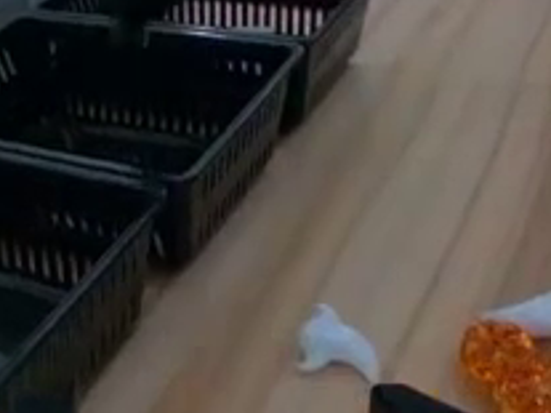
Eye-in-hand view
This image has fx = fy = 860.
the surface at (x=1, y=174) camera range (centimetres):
31.3
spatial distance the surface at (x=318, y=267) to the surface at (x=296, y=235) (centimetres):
2.3
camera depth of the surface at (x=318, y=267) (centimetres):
33.1
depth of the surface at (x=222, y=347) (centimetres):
29.9
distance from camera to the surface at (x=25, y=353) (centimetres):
23.1
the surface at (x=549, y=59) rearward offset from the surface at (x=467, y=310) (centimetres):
15.0
